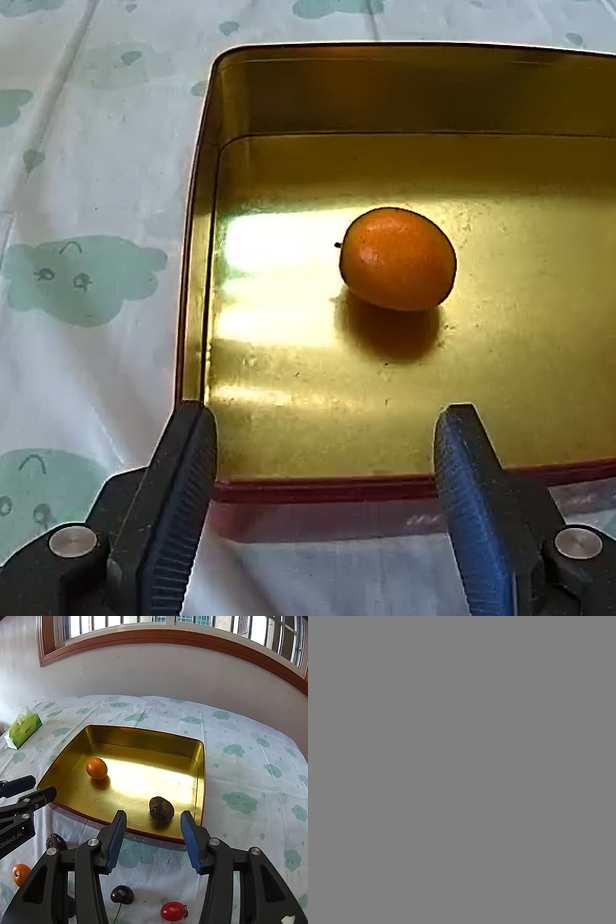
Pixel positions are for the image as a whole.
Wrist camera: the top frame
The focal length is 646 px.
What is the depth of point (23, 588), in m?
0.07
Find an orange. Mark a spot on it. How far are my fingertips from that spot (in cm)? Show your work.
Where the fingertips would meet: pixel (323, 420), depth ≈ 13.1 cm
Orange: pixel (397, 258), depth ≈ 20.6 cm
Ahead = object depth - fingertip depth = 20.6 - 13.1 = 7.5 cm
Right of the fingertips ≈ 2.4 cm
Down from the fingertips ≈ -3.3 cm
Distance = √(ahead² + right² + down²) = √(7.5² + 2.4² + (-3.3)²) = 8.5 cm
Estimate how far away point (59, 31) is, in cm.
34.9
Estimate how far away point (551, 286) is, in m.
0.24
